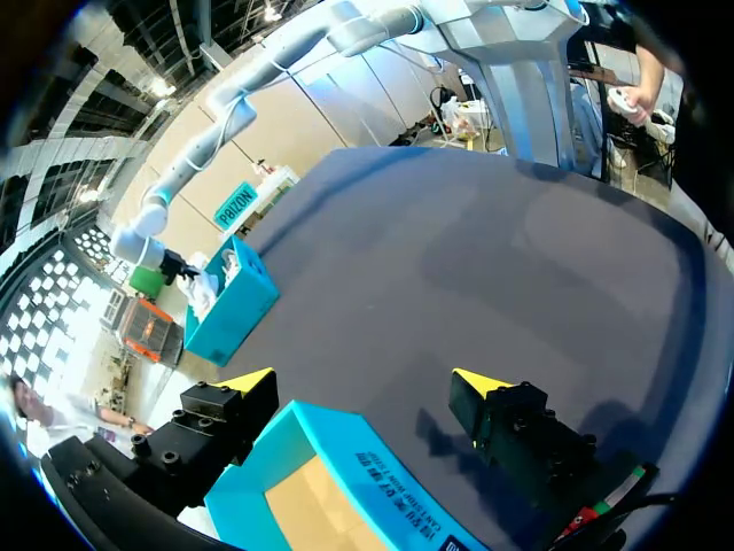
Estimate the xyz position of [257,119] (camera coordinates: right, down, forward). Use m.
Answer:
(-1.000, -1.506, 1.733)

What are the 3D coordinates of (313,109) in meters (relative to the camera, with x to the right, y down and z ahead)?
(-0.488, -1.643, 1.863)

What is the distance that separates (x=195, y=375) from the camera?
2311mm

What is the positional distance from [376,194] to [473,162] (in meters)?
0.29

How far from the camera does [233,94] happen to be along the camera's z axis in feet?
1.53

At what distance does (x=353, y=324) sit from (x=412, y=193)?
36.0cm

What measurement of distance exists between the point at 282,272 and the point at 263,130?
1929 mm

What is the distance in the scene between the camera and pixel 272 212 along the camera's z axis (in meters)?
1.09

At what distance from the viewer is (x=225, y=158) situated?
1.85 metres

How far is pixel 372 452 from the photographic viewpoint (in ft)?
0.81

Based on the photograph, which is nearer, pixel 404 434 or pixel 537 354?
pixel 537 354

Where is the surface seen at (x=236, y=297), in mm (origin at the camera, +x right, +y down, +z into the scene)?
(-328, 42, 561)

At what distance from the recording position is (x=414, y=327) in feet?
1.25

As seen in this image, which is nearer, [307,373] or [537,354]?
[537,354]

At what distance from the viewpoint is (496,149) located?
1.67 metres

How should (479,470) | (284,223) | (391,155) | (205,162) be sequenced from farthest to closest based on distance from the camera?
(284,223)
(391,155)
(205,162)
(479,470)

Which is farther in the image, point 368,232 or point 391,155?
point 391,155

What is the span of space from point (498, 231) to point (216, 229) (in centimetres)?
267.3

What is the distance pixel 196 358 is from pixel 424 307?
329.7 centimetres

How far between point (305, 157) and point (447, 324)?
231.4 centimetres

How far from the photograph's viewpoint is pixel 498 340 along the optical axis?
0.29 m

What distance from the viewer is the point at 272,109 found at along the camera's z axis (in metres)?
1.72

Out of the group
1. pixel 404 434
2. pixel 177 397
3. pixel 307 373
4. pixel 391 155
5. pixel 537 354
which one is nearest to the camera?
pixel 537 354
